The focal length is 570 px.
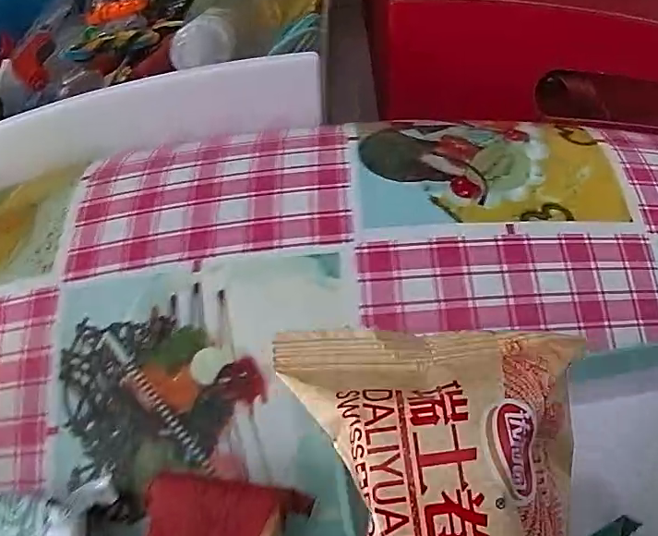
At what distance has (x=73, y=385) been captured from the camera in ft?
0.663

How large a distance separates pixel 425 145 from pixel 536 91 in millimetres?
126

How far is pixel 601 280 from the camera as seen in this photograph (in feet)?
0.683

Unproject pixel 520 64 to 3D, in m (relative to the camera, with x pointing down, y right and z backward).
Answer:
(-0.129, 0.106, -0.318)

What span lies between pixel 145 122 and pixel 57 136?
0.051 metres

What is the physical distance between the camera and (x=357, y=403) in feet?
0.319

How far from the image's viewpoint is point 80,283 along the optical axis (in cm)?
22.4

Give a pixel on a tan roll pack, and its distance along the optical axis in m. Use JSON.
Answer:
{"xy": [455, 522], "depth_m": 0.082}

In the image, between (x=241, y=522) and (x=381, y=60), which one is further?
(x=381, y=60)

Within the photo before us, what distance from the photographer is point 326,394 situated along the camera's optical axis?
10.1 cm

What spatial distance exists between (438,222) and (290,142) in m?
0.082

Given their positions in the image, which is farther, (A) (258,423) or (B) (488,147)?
(B) (488,147)

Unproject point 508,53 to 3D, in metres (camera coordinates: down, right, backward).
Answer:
(-0.134, 0.098, -0.315)

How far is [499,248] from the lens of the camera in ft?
0.713

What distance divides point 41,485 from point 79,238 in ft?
0.343

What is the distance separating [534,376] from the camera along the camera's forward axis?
0.098 m

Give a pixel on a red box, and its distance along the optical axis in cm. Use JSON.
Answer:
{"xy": [580, 31], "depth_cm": 30.6}

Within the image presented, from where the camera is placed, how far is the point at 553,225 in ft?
0.728

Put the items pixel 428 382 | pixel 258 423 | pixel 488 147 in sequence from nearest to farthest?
pixel 428 382 → pixel 258 423 → pixel 488 147
